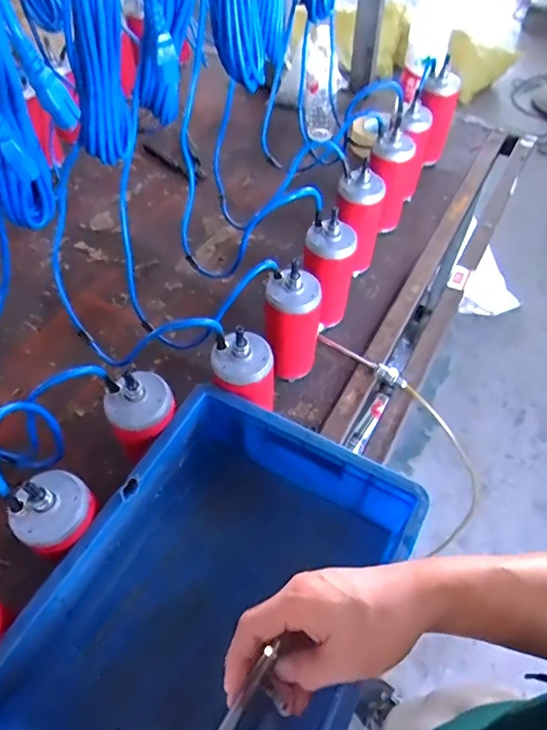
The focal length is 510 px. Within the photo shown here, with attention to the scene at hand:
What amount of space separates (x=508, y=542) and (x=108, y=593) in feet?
3.861

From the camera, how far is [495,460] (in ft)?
5.116

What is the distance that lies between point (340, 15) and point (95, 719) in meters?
1.277

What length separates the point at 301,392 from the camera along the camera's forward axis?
777 millimetres

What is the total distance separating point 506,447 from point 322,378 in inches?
41.69

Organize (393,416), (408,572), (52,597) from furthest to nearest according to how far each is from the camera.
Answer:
(393,416) > (52,597) > (408,572)

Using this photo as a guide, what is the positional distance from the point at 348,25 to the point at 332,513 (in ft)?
3.416

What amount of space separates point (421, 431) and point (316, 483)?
3.288 ft

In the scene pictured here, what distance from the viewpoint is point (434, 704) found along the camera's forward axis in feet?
1.892

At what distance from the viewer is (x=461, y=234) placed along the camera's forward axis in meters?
1.518

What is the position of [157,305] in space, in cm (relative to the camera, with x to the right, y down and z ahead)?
(-20.3, -10.3, 87.9)

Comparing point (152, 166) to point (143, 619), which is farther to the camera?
point (152, 166)

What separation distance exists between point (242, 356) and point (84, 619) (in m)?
0.330

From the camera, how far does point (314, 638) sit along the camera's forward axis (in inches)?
14.22

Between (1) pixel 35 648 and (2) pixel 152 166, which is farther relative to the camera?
(2) pixel 152 166

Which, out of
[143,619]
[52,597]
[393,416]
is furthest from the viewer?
[393,416]

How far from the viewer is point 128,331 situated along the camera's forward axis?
0.836 metres

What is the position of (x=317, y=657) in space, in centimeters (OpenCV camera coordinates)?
(3.1, 20.6, 35.7)

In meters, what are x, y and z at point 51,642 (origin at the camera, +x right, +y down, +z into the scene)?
(-0.227, 0.283, 0.516)

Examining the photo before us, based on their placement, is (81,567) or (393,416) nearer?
(81,567)

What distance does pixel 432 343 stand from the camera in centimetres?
89.0

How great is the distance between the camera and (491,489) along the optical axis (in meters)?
1.488

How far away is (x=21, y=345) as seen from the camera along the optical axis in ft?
2.688
